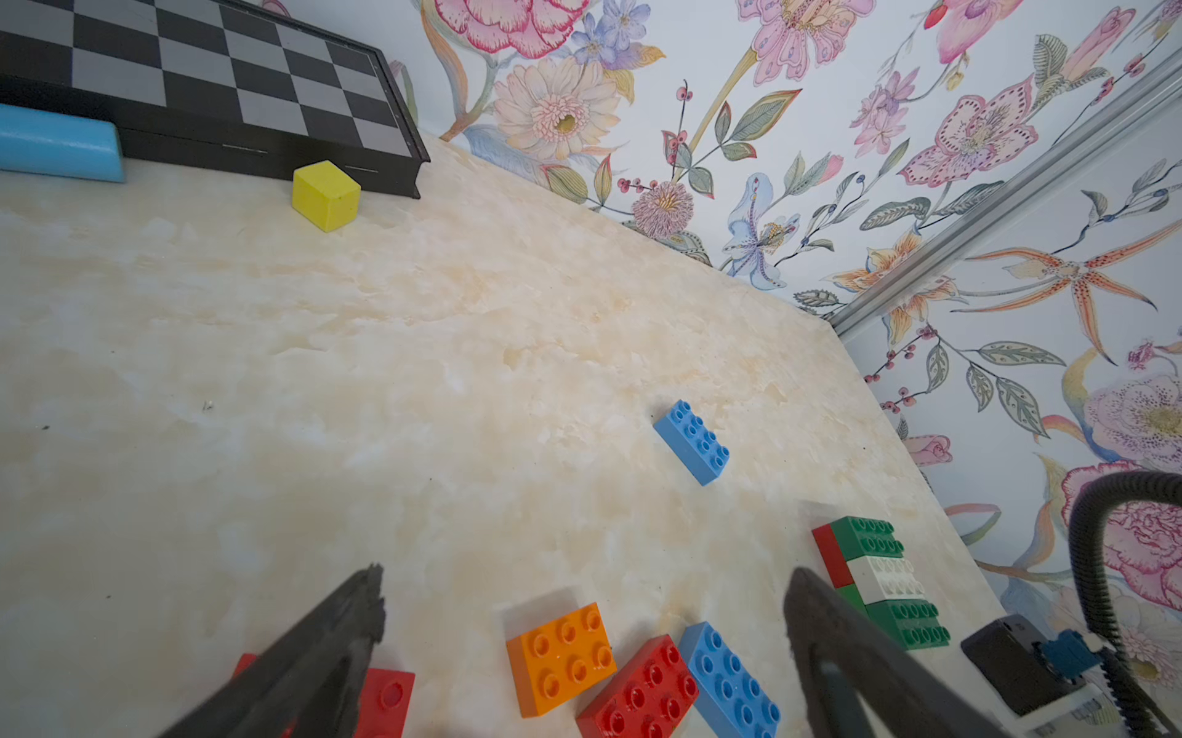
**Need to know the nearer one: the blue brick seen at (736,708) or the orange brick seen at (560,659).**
Looks like the orange brick.

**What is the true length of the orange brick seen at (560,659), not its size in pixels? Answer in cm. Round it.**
My estimate is 5 cm.

